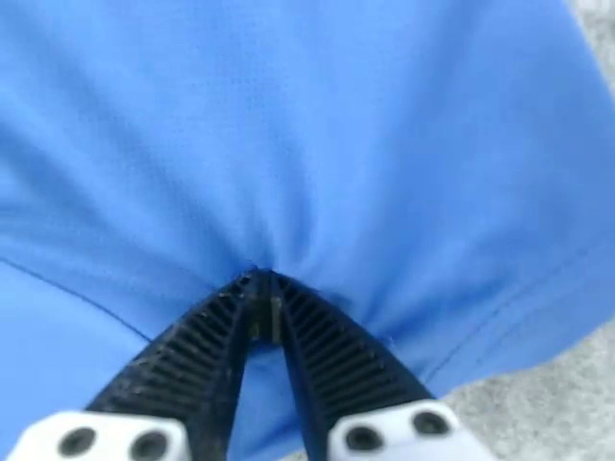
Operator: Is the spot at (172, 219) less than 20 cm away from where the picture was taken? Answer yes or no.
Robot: Yes
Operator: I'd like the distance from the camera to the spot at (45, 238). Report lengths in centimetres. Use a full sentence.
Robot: The spot at (45, 238) appears at a camera distance of 11.7 cm.
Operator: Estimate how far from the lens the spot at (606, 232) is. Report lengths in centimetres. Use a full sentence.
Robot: The spot at (606, 232) lies at roughly 10.9 cm from the camera.
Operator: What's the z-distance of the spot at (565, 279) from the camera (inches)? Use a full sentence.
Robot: Seen from the camera, the spot at (565, 279) lies at a depth of 4.6 in.
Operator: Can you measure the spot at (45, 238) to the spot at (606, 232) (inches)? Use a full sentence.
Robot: Measured in 3D, the distance from the spot at (45, 238) to the spot at (606, 232) is 5.7 in.
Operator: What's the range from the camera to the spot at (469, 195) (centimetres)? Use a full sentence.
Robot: The spot at (469, 195) has a depth from the camera of 11.1 cm.
